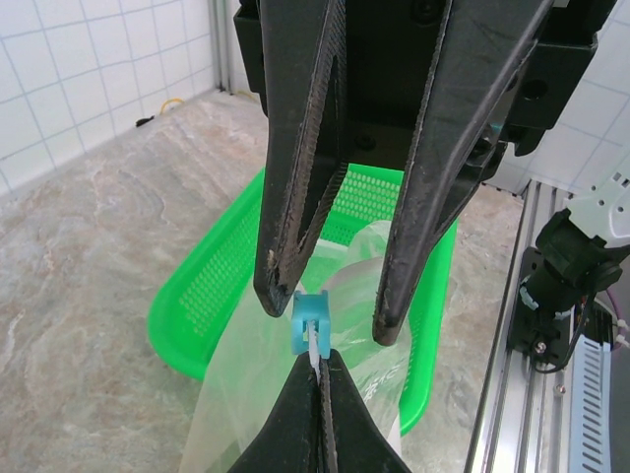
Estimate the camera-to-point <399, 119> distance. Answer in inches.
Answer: 5.1 inches.
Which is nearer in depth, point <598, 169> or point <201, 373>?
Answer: Point <201, 373>.
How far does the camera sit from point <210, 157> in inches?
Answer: 27.8 inches.
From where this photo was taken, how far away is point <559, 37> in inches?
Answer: 4.2 inches.
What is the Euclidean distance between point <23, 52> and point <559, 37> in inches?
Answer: 27.7 inches.
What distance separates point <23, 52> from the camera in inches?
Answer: 22.0 inches.
